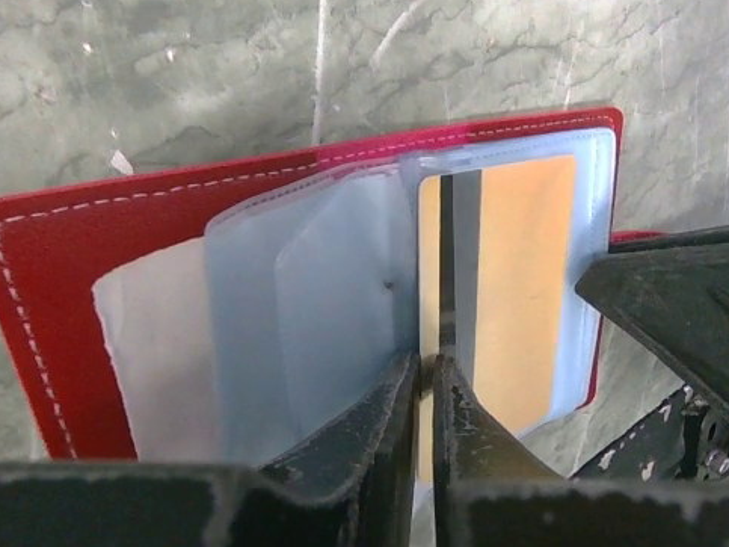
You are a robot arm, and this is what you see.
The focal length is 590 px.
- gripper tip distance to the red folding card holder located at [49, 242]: 9.0cm.
